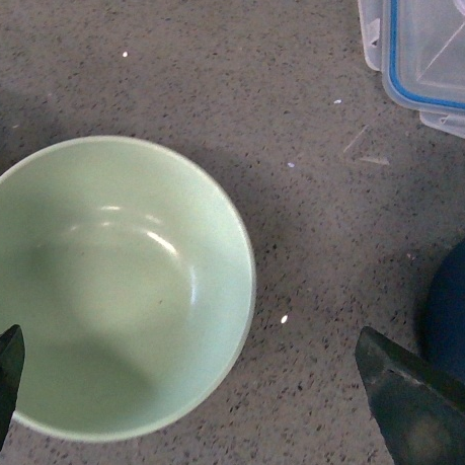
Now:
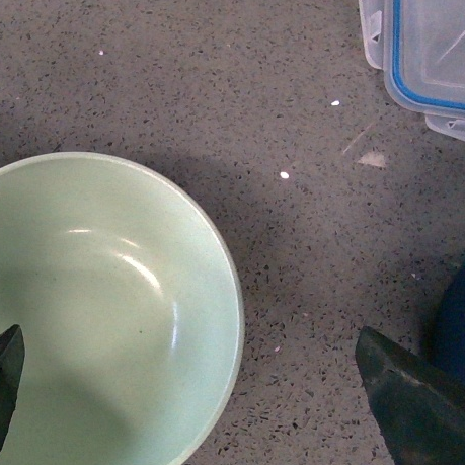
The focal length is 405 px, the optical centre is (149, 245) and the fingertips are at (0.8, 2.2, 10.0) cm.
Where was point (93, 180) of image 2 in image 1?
[121, 162]
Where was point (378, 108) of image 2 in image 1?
[377, 106]
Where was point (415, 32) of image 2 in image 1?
[410, 38]
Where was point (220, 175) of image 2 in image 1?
[232, 164]
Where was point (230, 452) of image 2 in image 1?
[241, 410]
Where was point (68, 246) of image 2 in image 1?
[96, 223]
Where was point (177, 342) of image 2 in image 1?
[194, 310]
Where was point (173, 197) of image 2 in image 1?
[194, 176]
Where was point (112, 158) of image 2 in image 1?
[140, 141]
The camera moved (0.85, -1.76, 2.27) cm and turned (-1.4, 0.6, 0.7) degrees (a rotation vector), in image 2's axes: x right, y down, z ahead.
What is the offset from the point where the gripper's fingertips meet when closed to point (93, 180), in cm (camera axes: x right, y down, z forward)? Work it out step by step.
Same point in image 1: (121, 162)
Lens distortion: small
With the camera's turn undone = (121, 162) rotated by (1.4, -0.6, -0.7) degrees = (115, 152)
Disparity in y = 152 - 180 = -28 px
Pixels from centre = 152 - 245 = -93 px
Depth = (focal length * move down - pixels from centre * move ahead) / disparity = (405 * (-1.76) - (-93) * 2.27) / (-28) = (-712.8 - (-211.11)) / (-28) = -501.69 / (-28) = 17.9 cm
Right of the camera = (x - centre x) * depth / focal length = (93 - 149) * 17.9 / 405 = -2.5 cm
Down from the camera = (y - centre y) * depth / focal length = (180 - 245) * 17.9 / 405 = -2.9 cm
From the fingertips = (right, down, depth) - fingertips = (-2.5, -2.9, 17.9) - (0.8, 2.2, 10.0) = (-3.3, -5.1, 7.9) cm
Between the fingers? no
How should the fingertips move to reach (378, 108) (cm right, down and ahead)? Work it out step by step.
Same point in image 1: (377, 106)
Lens distortion: small
With the camera's turn undone = (377, 106) rotated by (1.4, -0.6, -0.7) degrees = (372, 93)
Disparity in y = 93 - 108 = -15 px
Pixels from centre = 93 - 245 = -152 px
Depth = (focal length * move down - pixels from centre * move ahead) / disparity = (405 * (-1.76) - (-152) * 2.27) / (-15) = (-712.8 - (-345.04)) / (-15) = -367.76 / (-15) = 24.5 cm
Right of the camera: about 14.0 cm
Down from the camera: about -8.4 cm
From the fingertips = (right, down, depth) - fingertips = (14.0, -8.4, 24.5) - (0.8, 2.2, 10.0) = (13.2, -10.6, 14.5) cm
Between the fingers? no
